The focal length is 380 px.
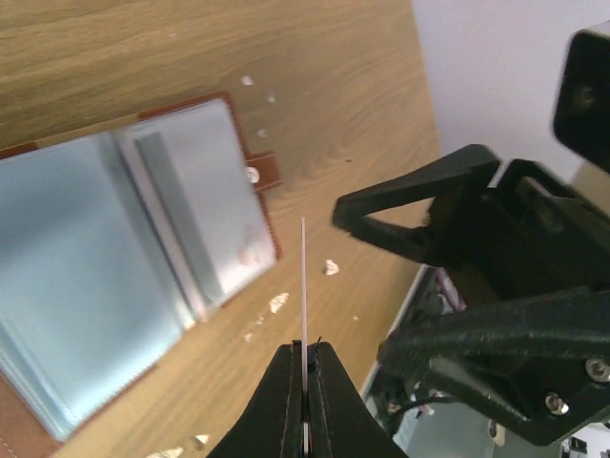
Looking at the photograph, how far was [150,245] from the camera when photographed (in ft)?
0.53

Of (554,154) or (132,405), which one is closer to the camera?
(132,405)

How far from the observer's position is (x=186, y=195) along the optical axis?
17.4 cm

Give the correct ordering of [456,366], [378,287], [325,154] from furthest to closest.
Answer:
[378,287]
[325,154]
[456,366]

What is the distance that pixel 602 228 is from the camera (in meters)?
0.14

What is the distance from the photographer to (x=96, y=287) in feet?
0.47

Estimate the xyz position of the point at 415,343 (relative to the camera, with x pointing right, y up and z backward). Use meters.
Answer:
(0.032, -0.032, -0.108)

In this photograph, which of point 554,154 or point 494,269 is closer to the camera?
point 494,269

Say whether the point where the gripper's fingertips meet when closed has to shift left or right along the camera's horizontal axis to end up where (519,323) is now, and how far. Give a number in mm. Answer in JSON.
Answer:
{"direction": "right", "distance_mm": 60}

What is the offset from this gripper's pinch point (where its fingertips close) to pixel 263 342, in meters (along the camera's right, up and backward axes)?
(-0.026, -0.033, -0.136)

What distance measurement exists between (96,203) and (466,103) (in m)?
0.53

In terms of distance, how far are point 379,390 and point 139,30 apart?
33.4 cm

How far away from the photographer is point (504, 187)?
175 mm

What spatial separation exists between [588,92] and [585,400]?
10.4cm

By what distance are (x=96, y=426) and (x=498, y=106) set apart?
1.856 feet

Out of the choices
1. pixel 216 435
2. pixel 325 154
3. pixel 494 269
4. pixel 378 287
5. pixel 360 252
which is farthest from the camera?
pixel 378 287

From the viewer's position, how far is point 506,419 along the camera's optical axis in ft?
0.41

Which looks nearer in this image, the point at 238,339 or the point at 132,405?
the point at 132,405

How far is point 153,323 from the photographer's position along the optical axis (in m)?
0.16

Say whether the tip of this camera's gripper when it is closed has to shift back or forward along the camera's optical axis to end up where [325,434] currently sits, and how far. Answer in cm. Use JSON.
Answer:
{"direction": "back", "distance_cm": 3.9}

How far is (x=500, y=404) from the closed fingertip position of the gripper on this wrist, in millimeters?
75

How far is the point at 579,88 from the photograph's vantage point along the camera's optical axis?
135 mm

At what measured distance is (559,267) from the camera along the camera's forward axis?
13.8 centimetres

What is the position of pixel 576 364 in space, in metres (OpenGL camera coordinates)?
(0.086, -0.042, -0.116)

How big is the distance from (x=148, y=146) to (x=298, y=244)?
0.13 m

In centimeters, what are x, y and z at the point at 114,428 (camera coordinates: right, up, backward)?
(-8.0, -8.3, -15.7)
